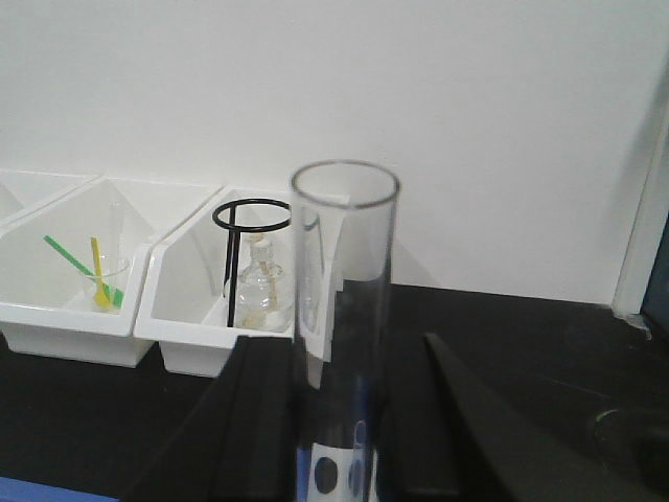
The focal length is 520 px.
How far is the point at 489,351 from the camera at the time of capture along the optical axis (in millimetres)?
526

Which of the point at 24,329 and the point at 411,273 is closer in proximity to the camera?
the point at 24,329

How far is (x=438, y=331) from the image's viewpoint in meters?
0.56

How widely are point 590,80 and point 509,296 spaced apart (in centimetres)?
25.7

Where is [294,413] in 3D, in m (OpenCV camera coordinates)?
(-0.007, 0.032, 0.094)

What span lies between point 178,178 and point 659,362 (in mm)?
564

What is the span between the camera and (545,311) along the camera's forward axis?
0.60 metres

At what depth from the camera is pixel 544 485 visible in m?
0.07

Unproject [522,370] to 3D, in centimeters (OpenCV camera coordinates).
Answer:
(18.1, 12.9, 49.9)

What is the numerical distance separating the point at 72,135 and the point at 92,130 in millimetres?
29

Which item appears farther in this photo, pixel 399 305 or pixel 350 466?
pixel 399 305

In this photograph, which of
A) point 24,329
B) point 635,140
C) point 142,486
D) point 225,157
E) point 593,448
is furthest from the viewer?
point 225,157

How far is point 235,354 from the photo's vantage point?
106 mm

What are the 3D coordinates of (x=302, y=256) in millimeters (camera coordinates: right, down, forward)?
(-6, 4, 103)

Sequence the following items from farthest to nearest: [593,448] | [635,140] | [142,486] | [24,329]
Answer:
[635,140] > [24,329] > [593,448] > [142,486]

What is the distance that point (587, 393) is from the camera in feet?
1.55

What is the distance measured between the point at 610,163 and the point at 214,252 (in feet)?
1.44

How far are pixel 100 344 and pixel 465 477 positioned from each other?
1.538 feet

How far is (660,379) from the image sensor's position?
0.49 meters

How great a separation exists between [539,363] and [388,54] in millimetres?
349

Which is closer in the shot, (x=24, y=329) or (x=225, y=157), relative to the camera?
(x=24, y=329)

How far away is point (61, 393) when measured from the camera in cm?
45.5

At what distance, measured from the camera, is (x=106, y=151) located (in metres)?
0.64
